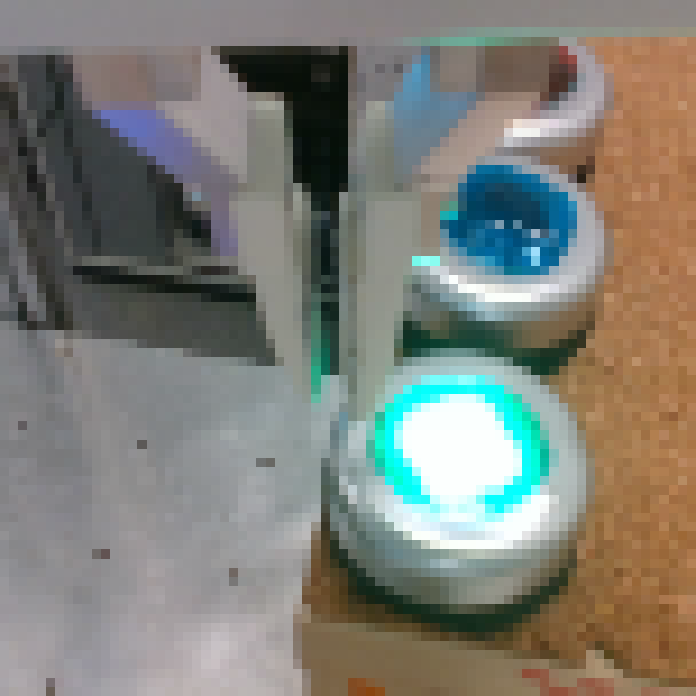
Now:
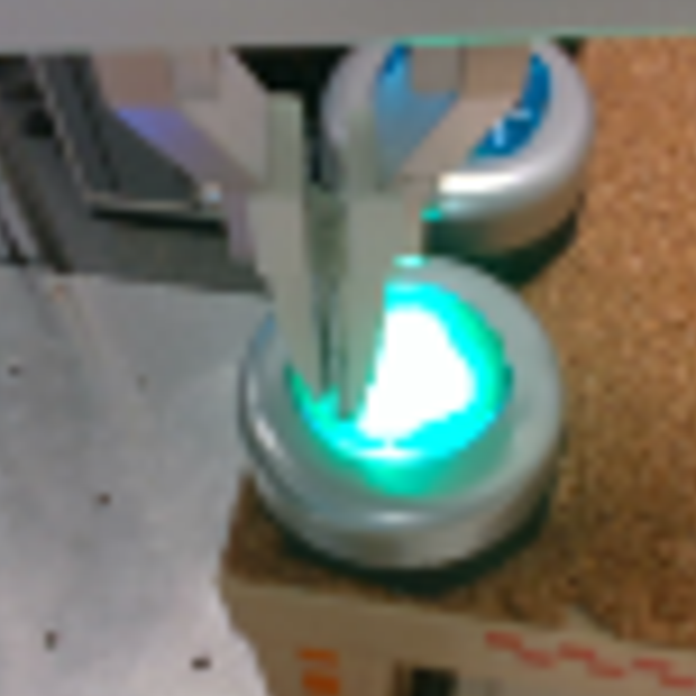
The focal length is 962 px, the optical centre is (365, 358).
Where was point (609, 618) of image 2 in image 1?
[624, 657]
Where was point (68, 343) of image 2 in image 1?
[72, 401]
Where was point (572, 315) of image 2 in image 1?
[587, 404]
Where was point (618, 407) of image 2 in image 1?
[626, 482]
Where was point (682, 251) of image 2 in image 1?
[676, 354]
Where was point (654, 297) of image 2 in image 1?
[654, 391]
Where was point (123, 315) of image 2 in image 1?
[125, 376]
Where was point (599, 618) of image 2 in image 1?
[616, 657]
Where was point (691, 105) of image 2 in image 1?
[681, 230]
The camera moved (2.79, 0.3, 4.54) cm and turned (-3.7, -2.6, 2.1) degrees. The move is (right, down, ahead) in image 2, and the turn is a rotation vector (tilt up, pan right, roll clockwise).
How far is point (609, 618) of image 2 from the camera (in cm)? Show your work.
Match in image 1: (624, 657)
Lens distortion: small
Corrected for the turn = (624, 657) rotated by (3.7, 2.6, -2.1) degrees = (676, 583)
Disparity in x = 676 - 609 = 67 px
Pixels from centre = 676 - 365 = 311 px
Depth = (focal length * move right - pixels from centre * move ahead) / disparity = (962 * 2.79 - 311 * 4.54) / 67 = (2683.98 - 1411.94) / 67 = 1272.04 / 67 = 19.0 cm
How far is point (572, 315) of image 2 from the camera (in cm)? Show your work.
Match in image 1: (587, 404)
Lens distortion: small
Corrected for the turn = (587, 404) rotated by (3.7, 2.6, -2.1) degrees = (634, 333)
Disparity in x = 634 - 572 = 62 px
Pixels from centre = 634 - 365 = 269 px
Depth = (focal length * move right - pixels from centre * move ahead) / disparity = (962 * 2.79 - 269 * 4.54) / 62 = (2683.98 - 1221.26) / 62 = 1462.72 / 62 = 23.6 cm
